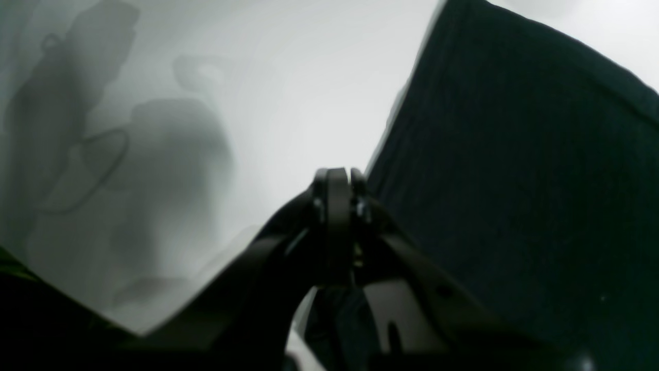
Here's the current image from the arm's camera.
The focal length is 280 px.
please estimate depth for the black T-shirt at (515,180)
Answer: approximately 23.5 centimeters
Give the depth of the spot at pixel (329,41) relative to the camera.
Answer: approximately 25.4 centimeters
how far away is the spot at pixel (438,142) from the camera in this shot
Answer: approximately 23.7 centimeters
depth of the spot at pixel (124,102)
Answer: approximately 24.7 centimeters
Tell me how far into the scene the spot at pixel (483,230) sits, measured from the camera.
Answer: approximately 22.8 centimeters
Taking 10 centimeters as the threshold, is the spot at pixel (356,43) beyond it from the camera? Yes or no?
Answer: yes
